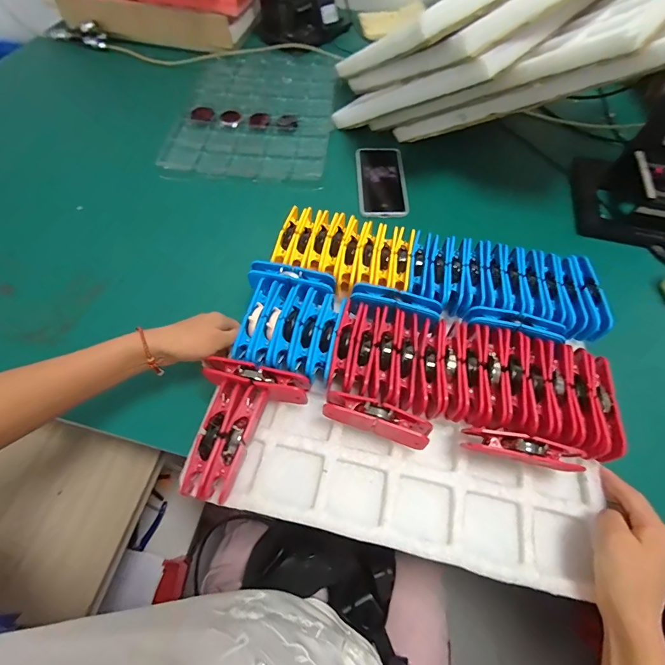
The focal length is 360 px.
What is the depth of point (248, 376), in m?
0.371
